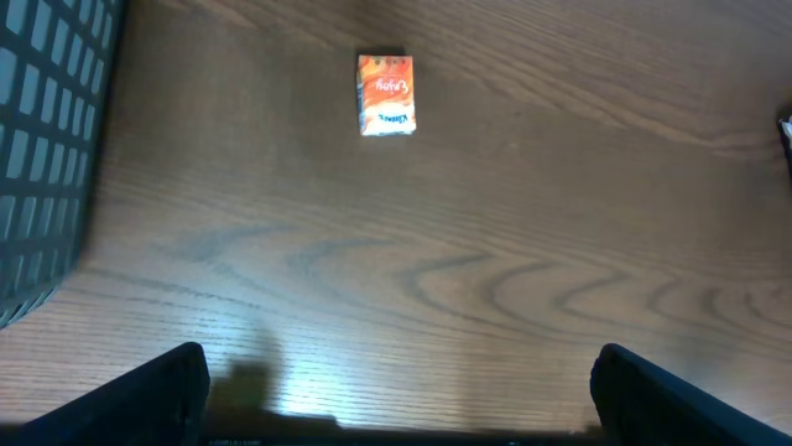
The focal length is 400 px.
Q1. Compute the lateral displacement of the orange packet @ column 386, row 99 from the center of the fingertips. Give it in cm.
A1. About 1.1 centimetres to the left.

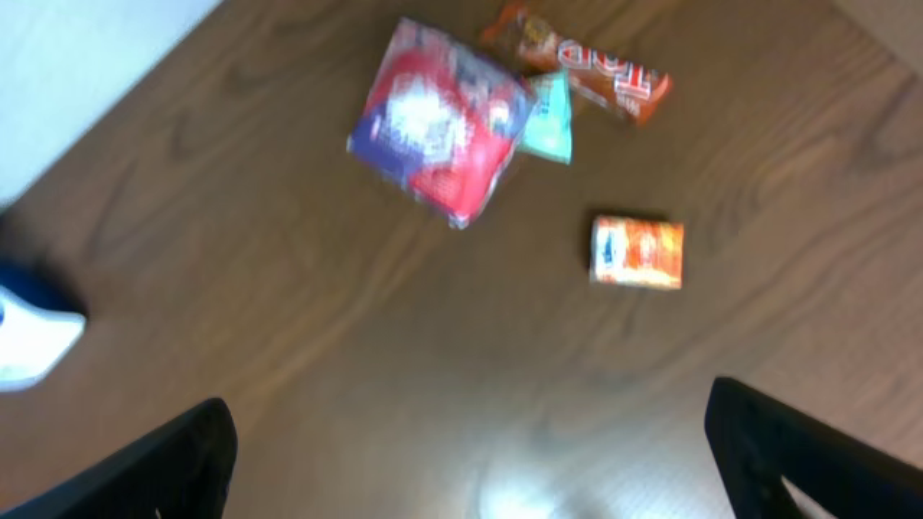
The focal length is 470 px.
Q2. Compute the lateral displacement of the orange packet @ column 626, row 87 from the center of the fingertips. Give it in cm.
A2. About 14.7 centimetres to the right.

